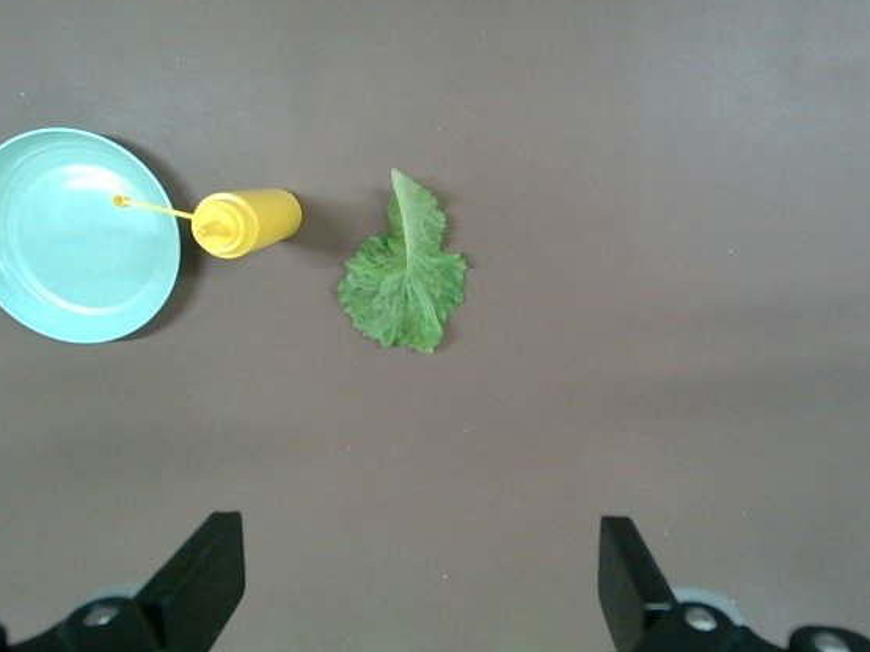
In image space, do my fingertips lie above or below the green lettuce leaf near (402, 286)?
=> In the frame, the fingertips are below the green lettuce leaf near (402, 286).
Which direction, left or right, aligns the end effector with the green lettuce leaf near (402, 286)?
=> Left, no doubt.
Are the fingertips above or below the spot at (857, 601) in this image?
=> The fingertips appear above the spot at (857, 601) in the image.
